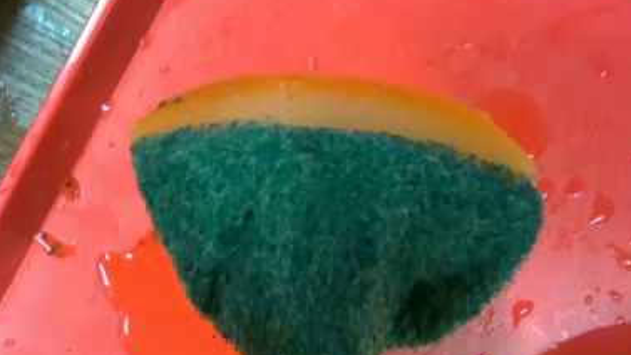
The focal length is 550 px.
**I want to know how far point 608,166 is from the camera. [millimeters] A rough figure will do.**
around 210mm

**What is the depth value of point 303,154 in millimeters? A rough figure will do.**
around 72mm

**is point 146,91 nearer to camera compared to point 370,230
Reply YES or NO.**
NO

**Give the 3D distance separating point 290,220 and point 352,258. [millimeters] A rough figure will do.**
around 10mm

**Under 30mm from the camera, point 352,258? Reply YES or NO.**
NO

